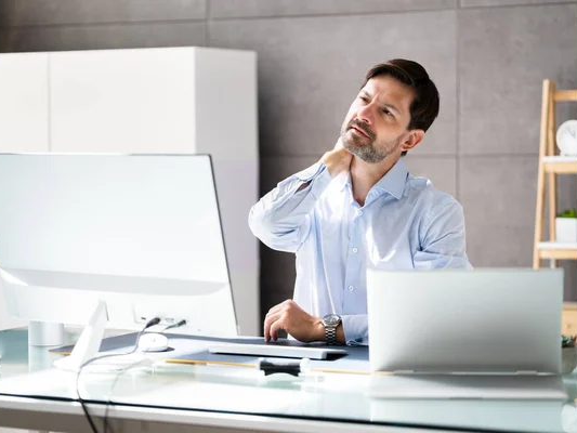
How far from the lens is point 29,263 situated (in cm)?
239

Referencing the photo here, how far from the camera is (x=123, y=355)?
96.4 inches

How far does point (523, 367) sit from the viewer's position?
6.70 feet

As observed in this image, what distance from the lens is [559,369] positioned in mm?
2060

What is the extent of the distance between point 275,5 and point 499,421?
3.89 meters

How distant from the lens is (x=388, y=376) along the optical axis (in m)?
2.07

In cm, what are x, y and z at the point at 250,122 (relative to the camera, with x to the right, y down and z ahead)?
(-20, -48, 511)

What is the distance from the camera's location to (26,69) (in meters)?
5.11

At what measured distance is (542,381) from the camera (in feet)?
6.73

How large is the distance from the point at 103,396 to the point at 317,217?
1170 millimetres

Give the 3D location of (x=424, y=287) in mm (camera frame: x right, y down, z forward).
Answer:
(272, 142, 1982)

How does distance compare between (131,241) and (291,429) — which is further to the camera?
(131,241)

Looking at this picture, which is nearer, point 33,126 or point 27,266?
point 27,266

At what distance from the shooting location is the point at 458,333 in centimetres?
200

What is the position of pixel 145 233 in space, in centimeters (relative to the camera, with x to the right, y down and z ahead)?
(-32, 4, 225)

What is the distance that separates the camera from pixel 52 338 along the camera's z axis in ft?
8.72

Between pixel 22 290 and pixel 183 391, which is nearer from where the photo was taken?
pixel 183 391

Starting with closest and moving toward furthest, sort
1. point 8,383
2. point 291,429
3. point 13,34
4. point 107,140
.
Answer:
point 291,429 < point 8,383 < point 107,140 < point 13,34

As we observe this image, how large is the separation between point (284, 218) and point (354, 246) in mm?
225

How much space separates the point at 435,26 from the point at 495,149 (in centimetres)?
70

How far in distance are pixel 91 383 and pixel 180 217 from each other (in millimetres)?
410

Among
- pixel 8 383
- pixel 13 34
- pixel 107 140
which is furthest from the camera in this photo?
pixel 13 34

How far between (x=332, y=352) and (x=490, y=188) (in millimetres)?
2767
